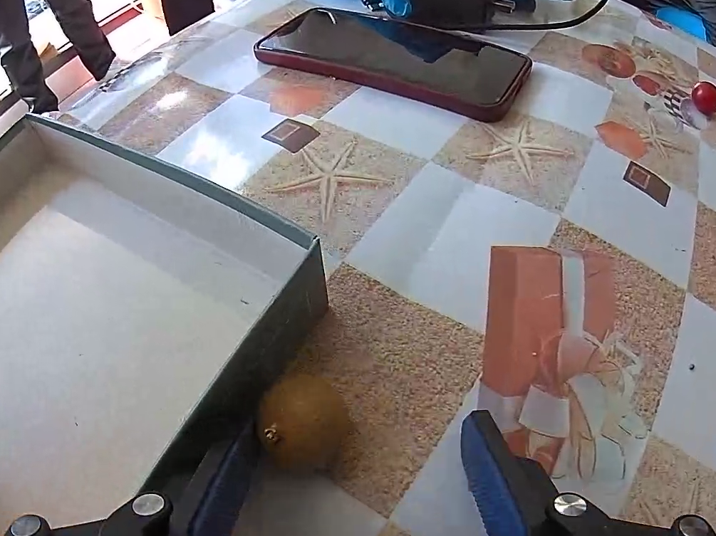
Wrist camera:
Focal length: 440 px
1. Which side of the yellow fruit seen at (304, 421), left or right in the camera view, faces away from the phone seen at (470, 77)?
left
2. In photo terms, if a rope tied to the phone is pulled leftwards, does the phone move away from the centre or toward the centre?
toward the centre
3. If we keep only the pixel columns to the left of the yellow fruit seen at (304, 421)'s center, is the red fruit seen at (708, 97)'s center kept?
no
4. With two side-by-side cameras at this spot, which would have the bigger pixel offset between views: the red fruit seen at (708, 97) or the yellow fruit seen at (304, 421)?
the yellow fruit
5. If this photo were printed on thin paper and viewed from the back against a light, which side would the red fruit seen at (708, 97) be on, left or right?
left
